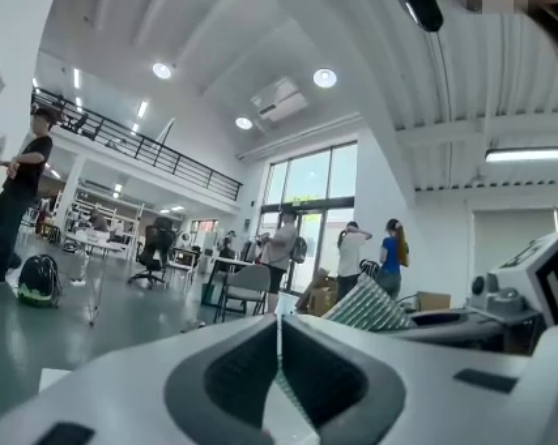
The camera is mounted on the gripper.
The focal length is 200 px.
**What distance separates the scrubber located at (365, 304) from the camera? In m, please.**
About 0.150 m.

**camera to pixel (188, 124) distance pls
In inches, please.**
About 238.6 in.

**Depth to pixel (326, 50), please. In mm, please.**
About 1159 mm.

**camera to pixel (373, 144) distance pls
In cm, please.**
About 429.3 cm.

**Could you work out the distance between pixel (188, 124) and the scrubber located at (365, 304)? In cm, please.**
About 756.4 cm.

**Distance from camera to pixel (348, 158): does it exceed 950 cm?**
No.

